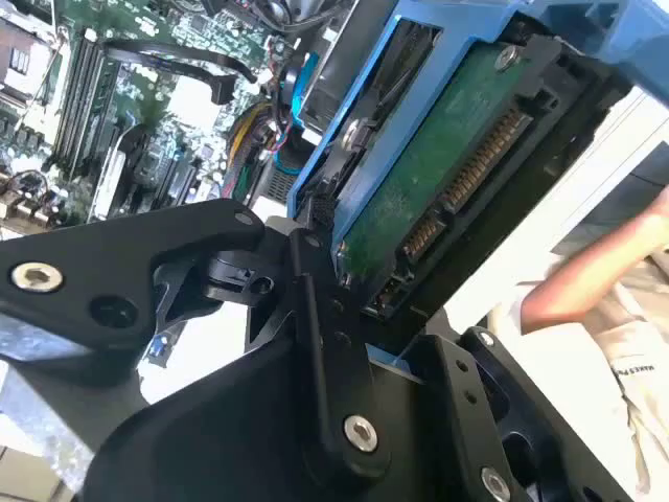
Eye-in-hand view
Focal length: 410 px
**Question:** depth from camera for point (401,450)
**Answer:** ~0.074 m

**Question:** Can you tell how far point (617,459) is from the camera?
**Answer:** ~0.613 m

**Question:** Let me know the depth of point (592,382).
**Answer:** ~0.641 m

